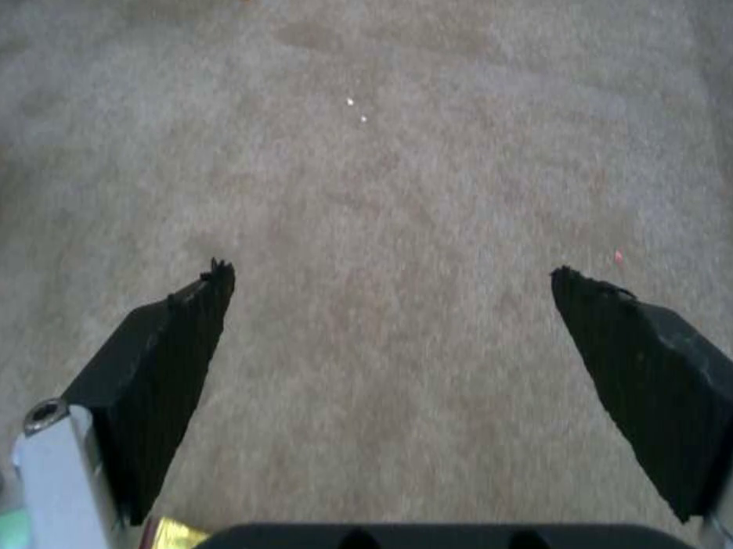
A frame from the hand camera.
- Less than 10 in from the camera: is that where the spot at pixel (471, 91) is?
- no
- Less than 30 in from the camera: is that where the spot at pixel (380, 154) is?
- yes
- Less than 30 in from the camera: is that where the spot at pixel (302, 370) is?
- yes
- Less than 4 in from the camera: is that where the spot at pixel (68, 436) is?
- yes
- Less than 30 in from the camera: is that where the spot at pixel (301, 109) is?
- yes
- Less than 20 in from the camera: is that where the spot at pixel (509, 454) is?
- yes
